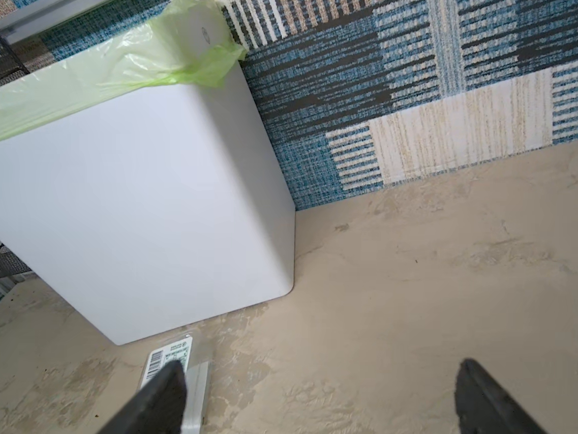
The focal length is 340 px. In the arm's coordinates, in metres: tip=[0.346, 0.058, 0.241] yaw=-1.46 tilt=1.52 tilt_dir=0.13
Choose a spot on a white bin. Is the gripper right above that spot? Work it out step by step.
White bin: at (114, 217)
Where the gripper would land: below the image
Error right in the image: about -0.237 m
Error up in the image: about 0.242 m
Image right, in the arm's axes = (cos(yaw), sin(yaw)) = (cos(-1.46), sin(-1.46)) = (0.111, -0.994)
Image up, in the arm's axes = (-sin(yaw), cos(yaw)) = (0.994, 0.111)
Move = error right * image right + error up * image up = -0.237 * (0.111, -0.994) + 0.242 * (0.994, 0.111) = (0.214, 0.262) m
New position = tip + move = (0.346, 0.058) + (0.214, 0.262) = (0.560, 0.320) m
Length of the move = sqrt(0.214^2 + 0.262^2) = 0.338 m
Lined up (within 0.02 m)? 0.338 >= 0.02, so no
